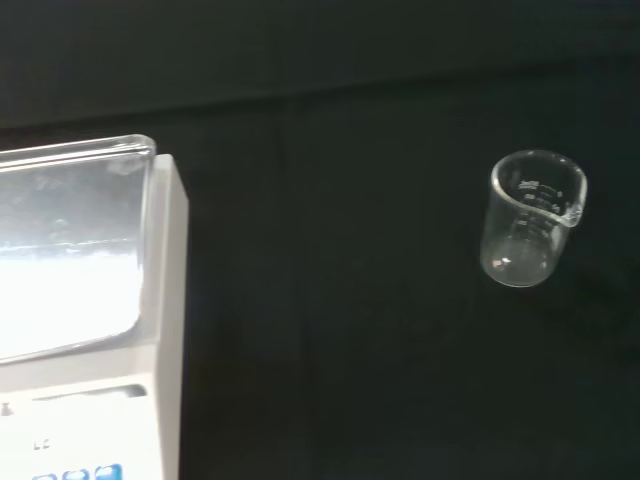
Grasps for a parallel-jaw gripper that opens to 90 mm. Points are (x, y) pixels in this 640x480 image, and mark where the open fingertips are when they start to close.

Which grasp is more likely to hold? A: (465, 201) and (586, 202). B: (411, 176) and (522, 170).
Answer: A

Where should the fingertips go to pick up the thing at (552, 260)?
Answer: [[467, 197], [593, 229]]

